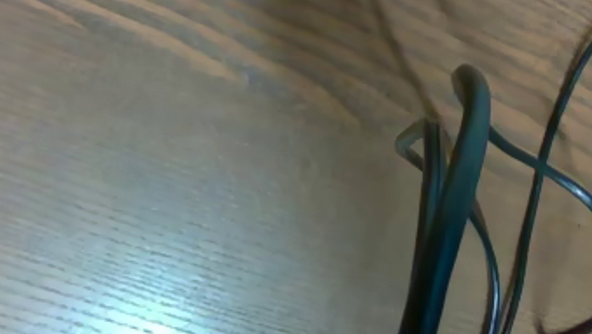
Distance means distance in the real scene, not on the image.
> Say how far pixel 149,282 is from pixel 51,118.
88 mm
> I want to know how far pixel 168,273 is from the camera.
287 mm
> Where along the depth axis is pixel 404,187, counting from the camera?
295 mm
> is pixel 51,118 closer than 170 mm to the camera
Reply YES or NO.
NO
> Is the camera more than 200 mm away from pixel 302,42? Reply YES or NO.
YES
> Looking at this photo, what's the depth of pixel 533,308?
305 mm
